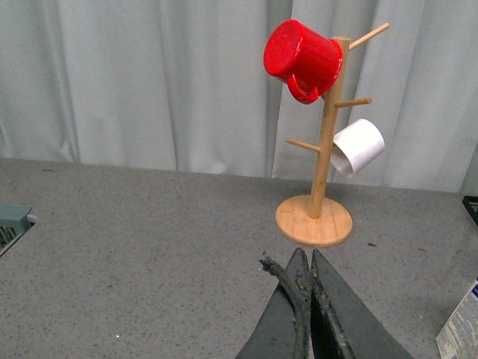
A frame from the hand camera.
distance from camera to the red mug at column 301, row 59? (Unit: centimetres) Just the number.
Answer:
37.7
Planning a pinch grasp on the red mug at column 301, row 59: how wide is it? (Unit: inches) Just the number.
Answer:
3.7
